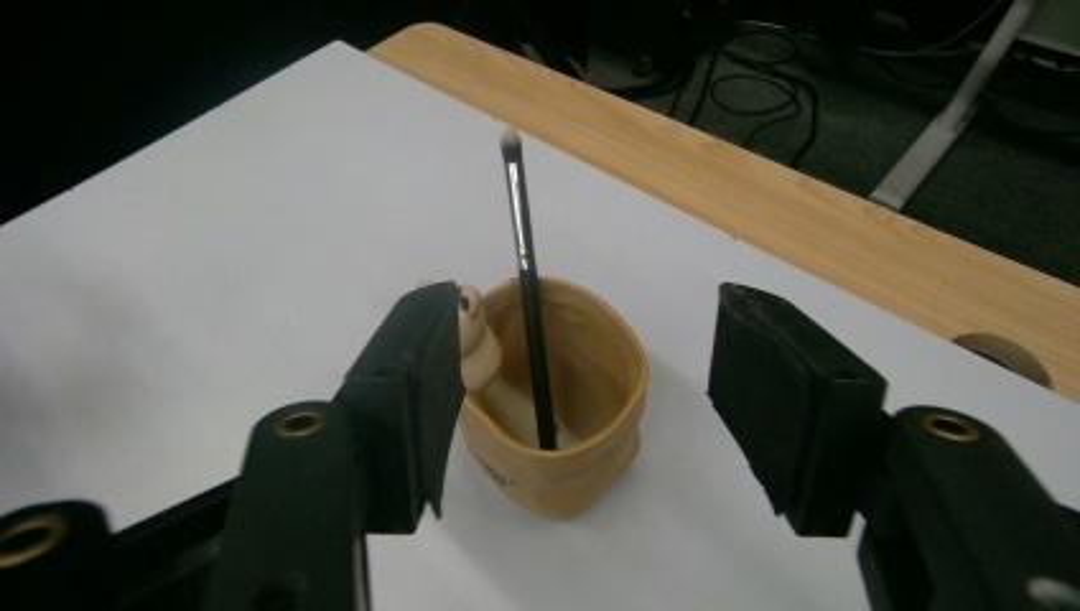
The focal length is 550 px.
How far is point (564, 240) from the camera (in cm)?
33.8
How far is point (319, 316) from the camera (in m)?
0.318
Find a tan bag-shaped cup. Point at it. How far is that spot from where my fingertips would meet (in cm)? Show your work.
Where the fingertips would meet: at (582, 347), depth: about 11.2 cm
Tan bag-shaped cup: at (554, 479), depth: about 19.3 cm
Forward = object depth - fingertip depth = 19.3 - 11.2 = 8.1 cm
Right of the fingertips: about -0.3 cm
Down from the fingertips: about 5.2 cm
Total distance = sqrt(forward^2 + right^2 + down^2) = sqrt(8.1^2 + (-0.3)^2 + 5.2^2) = 9.6 cm
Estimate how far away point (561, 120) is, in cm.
44.1
